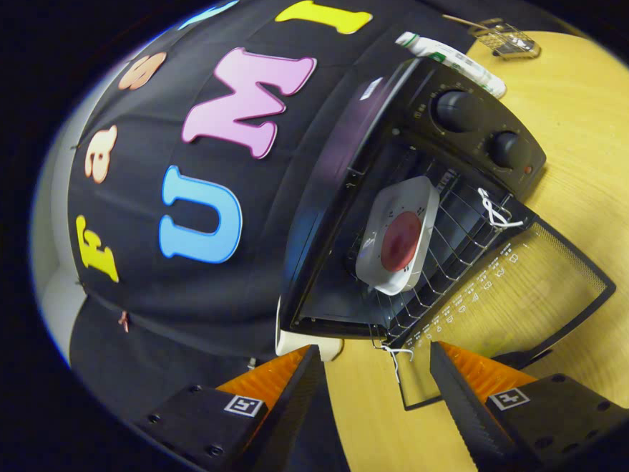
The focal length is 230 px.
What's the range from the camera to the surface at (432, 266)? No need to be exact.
around 25 centimetres
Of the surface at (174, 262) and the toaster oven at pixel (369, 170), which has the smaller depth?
the toaster oven at pixel (369, 170)
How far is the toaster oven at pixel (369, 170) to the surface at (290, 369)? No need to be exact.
around 15 centimetres
